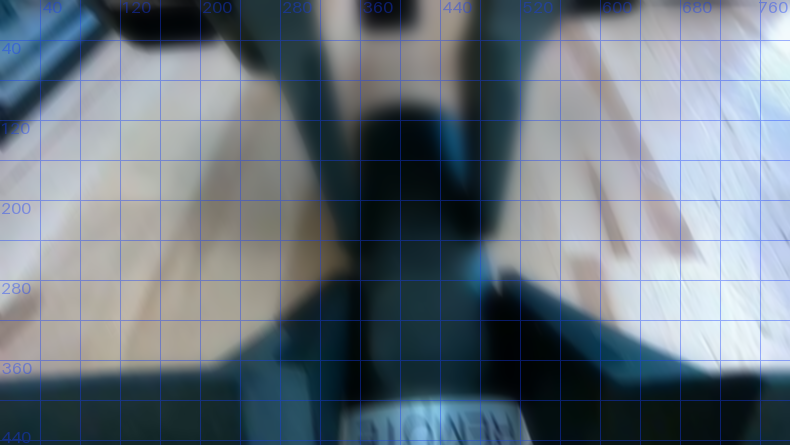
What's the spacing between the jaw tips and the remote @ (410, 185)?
3.0 cm.
